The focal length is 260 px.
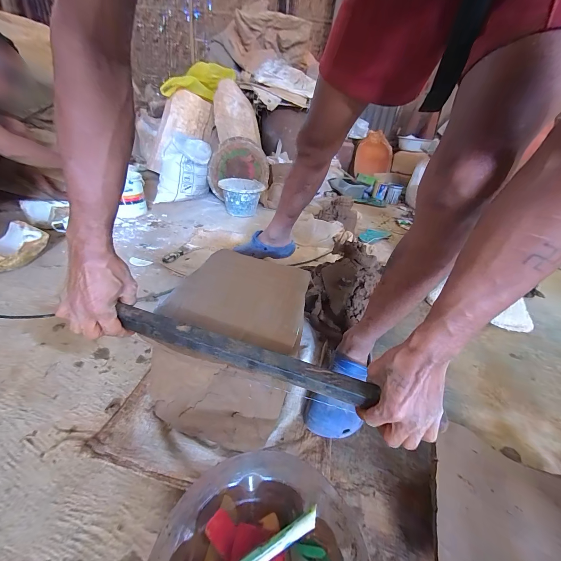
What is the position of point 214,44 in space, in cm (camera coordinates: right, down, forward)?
(-46.2, -164.1, 181.7)

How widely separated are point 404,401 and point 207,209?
1.355 m

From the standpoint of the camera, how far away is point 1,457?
0.444 m

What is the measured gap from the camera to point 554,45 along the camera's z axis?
0.861 ft

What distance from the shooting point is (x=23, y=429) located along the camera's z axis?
0.482m

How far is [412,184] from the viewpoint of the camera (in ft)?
6.307

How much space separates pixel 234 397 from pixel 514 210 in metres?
0.438

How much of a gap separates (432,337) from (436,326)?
14mm

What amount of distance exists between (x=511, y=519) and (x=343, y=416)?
0.266m

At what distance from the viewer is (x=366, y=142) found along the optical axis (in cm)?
225.7

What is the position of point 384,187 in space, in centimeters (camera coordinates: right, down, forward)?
(79.9, -71.4, 200.2)

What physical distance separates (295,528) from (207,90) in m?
2.115

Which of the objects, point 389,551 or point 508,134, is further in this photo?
point 389,551

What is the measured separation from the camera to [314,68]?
84.97 inches

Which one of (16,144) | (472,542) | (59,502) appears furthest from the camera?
(16,144)

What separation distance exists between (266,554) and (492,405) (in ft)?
1.913

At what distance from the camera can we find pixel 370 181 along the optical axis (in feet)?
6.592

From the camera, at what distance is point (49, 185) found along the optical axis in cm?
133.7

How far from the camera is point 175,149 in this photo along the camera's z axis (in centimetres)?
144.8

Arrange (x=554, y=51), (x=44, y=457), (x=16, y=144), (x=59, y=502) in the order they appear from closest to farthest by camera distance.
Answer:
1. (x=554, y=51)
2. (x=59, y=502)
3. (x=44, y=457)
4. (x=16, y=144)

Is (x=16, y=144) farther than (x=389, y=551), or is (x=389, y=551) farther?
(x=16, y=144)

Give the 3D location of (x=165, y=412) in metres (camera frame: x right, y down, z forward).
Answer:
(-0.220, 0.252, 0.497)
